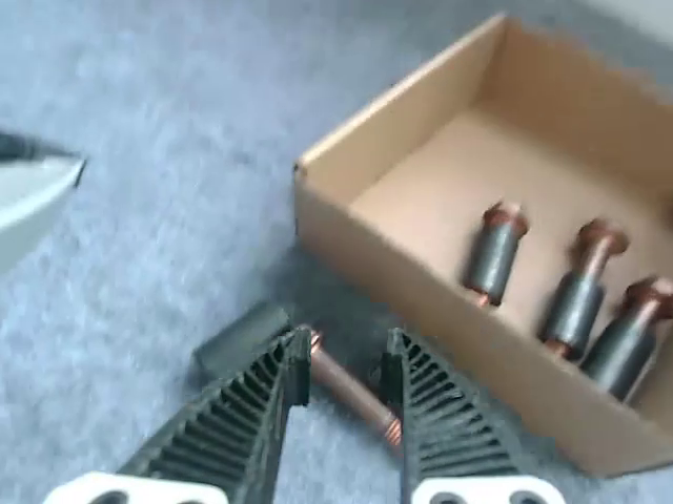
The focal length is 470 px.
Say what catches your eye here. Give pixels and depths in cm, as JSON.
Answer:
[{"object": "bare bolt", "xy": [352, 390], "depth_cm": 16.9}]

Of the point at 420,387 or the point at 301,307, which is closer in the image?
the point at 420,387

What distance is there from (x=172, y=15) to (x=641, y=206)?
0.30m

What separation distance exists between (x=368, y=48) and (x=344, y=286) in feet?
0.58

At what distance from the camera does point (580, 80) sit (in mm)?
234

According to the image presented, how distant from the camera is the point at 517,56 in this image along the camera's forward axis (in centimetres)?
24.9

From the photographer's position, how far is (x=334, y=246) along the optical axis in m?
0.19

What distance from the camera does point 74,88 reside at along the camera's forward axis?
26.1 cm

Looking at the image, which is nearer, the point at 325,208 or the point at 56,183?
the point at 56,183

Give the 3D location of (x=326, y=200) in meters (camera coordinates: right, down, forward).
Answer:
(-0.008, -0.019, 0.168)

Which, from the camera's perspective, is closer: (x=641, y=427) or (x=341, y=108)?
(x=641, y=427)

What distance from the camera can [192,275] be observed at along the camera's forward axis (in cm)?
20.1

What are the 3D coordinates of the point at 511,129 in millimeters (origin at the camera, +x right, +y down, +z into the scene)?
(91, -69, 266)

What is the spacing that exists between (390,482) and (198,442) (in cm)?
10.1

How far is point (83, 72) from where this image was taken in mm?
270

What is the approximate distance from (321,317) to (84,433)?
0.09 metres

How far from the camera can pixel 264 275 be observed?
204 mm

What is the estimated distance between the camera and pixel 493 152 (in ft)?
0.84
